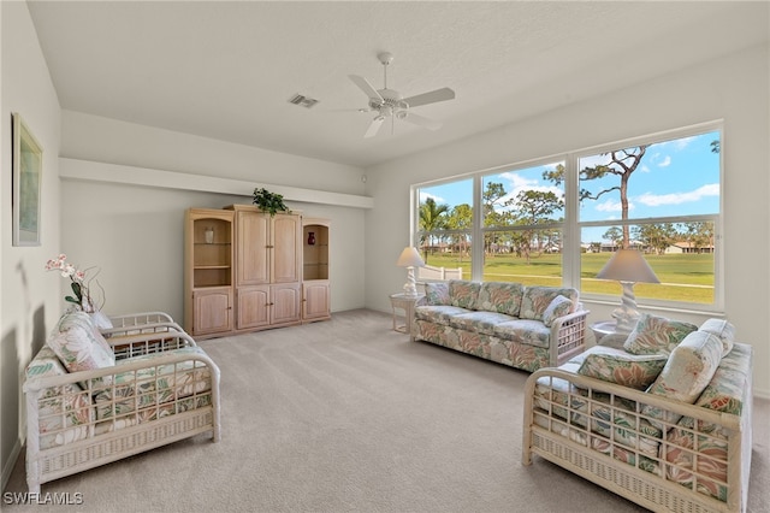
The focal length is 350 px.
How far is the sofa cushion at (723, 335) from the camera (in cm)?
201.4
